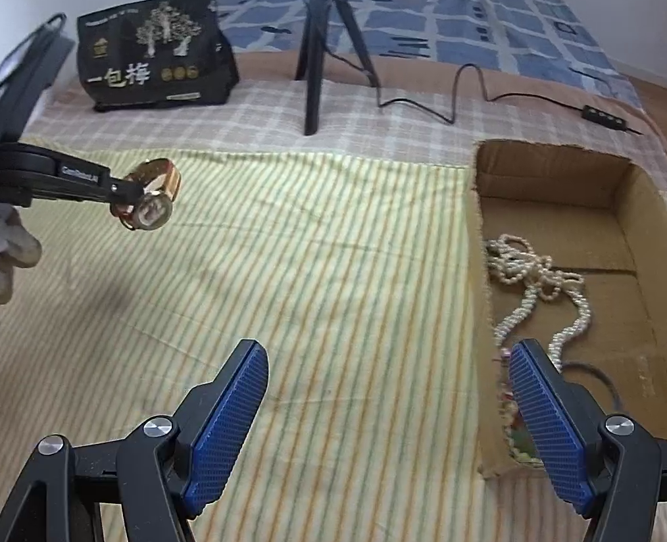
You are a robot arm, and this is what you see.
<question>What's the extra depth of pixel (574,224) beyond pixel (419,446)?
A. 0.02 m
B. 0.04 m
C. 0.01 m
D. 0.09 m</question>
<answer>D. 0.09 m</answer>
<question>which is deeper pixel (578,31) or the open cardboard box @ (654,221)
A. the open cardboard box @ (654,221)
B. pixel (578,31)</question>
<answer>B. pixel (578,31)</answer>
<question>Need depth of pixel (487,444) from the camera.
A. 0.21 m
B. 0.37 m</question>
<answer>A. 0.21 m</answer>
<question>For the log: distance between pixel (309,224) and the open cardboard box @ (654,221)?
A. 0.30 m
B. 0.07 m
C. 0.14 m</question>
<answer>A. 0.30 m</answer>
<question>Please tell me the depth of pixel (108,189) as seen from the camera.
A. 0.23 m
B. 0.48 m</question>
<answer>A. 0.23 m</answer>
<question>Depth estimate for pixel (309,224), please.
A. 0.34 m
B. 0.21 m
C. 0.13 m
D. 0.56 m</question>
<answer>A. 0.34 m</answer>
